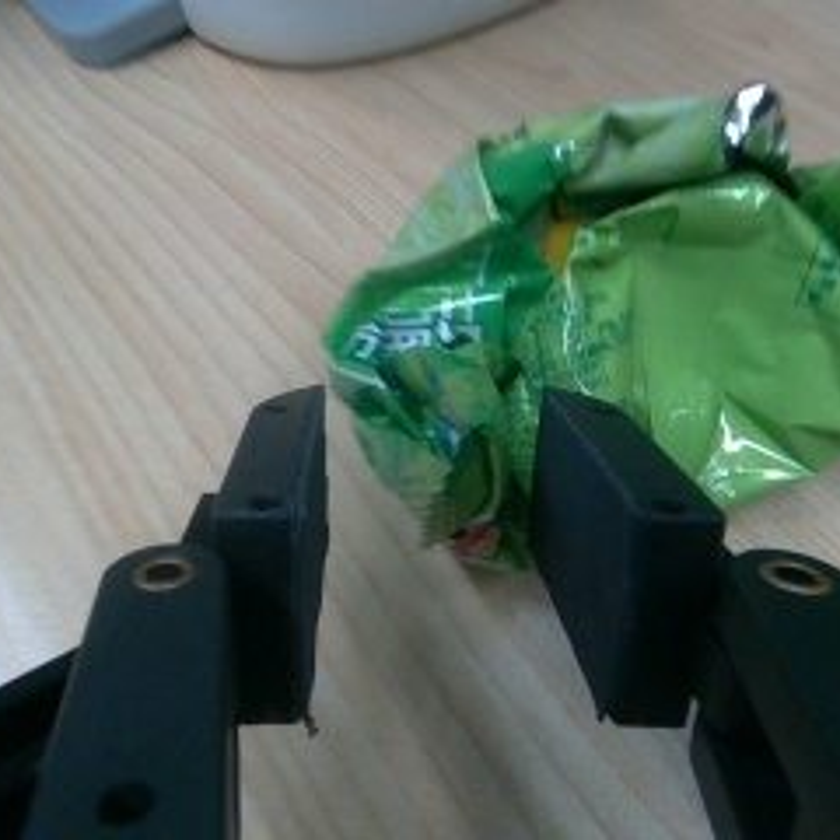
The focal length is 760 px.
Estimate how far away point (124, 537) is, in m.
0.144
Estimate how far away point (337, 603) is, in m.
0.137
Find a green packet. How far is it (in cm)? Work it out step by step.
Position in the image: (631, 267)
Edge pixels: (646, 103), (758, 494)
Size in pixels = √((758 − 646)² + (494 − 103)²) = 407 px
Real size ≈ 7.1 cm
Distance from the camera = focal length × real size / size in pixels = 760 × 7.1 / 407 = 13.3 cm
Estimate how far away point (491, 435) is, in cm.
9.6
